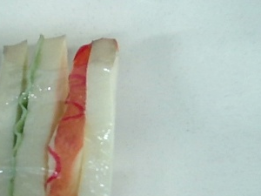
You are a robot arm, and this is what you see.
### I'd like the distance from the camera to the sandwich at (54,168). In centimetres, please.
about 12.5 centimetres

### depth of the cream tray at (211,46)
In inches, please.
about 8.5 inches

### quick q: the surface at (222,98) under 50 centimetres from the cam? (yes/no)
yes

